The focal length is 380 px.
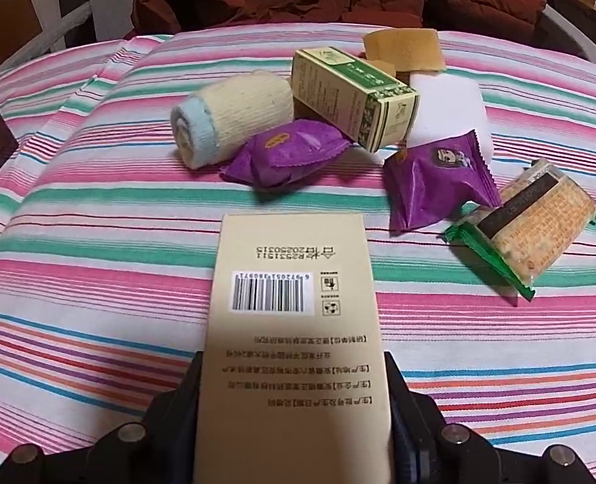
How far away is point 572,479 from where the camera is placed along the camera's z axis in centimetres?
5.2

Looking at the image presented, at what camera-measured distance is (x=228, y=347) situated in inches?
3.88

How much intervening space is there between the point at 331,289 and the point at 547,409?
11.4 cm

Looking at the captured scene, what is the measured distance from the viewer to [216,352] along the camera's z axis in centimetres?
9.8

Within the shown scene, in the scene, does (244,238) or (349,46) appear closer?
(244,238)

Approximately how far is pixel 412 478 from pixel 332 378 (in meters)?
0.035

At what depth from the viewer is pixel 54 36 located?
721mm

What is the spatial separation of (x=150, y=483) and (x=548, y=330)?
0.173 metres

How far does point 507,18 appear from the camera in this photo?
0.553 m

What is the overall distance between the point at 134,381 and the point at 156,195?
0.115 m

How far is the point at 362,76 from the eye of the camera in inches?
7.10

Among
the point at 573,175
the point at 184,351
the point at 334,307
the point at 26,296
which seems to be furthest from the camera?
the point at 573,175

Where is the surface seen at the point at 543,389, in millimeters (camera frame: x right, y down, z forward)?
(108, 63, 130)

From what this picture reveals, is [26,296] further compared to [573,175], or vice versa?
[573,175]

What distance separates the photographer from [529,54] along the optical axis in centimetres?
33.9

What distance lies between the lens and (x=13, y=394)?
0.453 feet

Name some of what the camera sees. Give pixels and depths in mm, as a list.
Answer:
- rolled towel [231,109]: 192 mm
- biscuit pack [531,225]: 165 mm
- beige barcode box [293,359]: 97 mm
- green carton [354,96]: 175 mm
- white block [452,109]: 233 mm
- tan sponge [404,48]: 257 mm

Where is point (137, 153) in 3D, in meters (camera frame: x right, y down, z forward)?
(-0.114, -0.065, 0.247)
